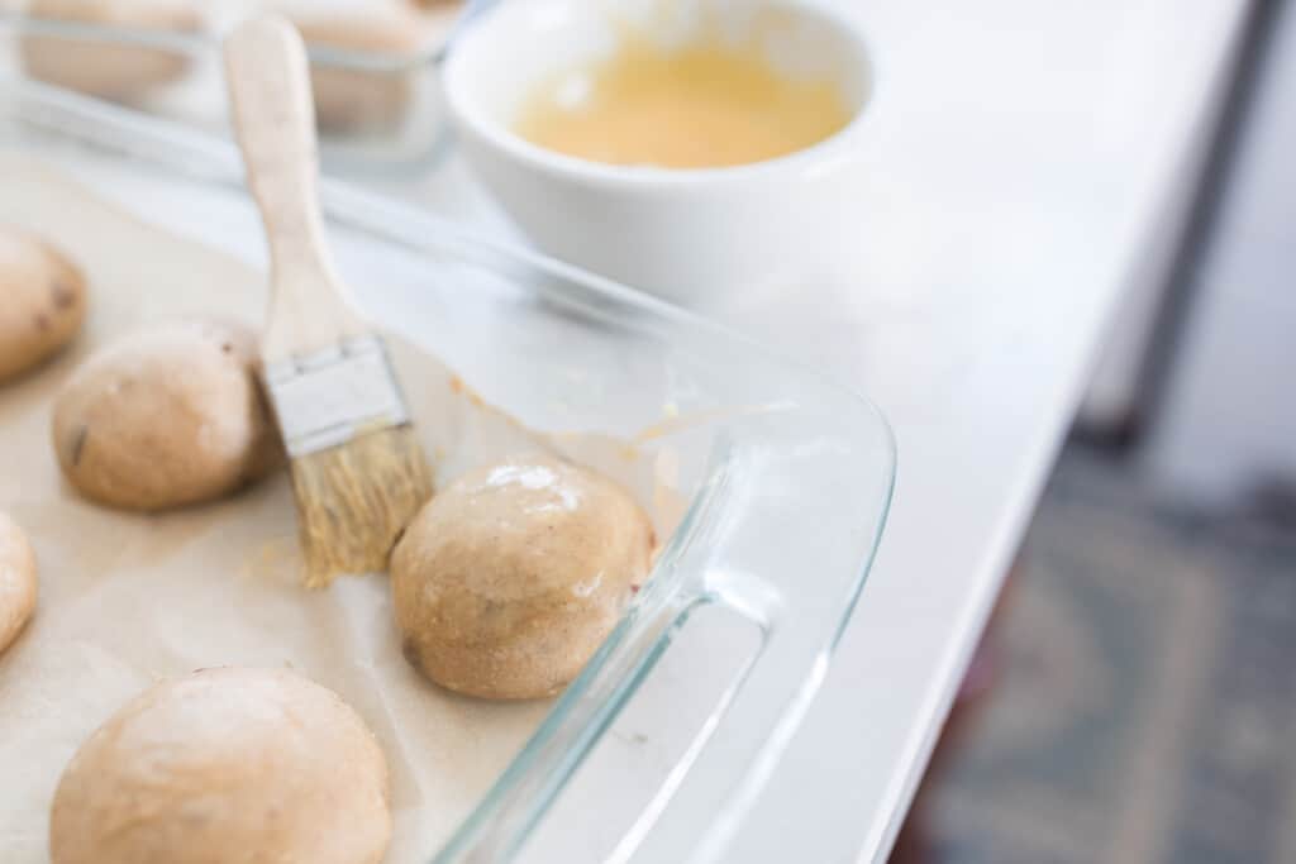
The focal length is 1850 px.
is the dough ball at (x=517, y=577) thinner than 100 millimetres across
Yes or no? Yes.
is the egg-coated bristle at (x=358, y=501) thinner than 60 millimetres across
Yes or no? Yes.
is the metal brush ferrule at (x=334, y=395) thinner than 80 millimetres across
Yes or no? Yes.
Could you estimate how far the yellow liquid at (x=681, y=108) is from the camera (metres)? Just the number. 0.667
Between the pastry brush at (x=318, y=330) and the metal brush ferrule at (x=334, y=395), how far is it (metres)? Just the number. 0.024
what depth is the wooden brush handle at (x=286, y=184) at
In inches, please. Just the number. 21.6
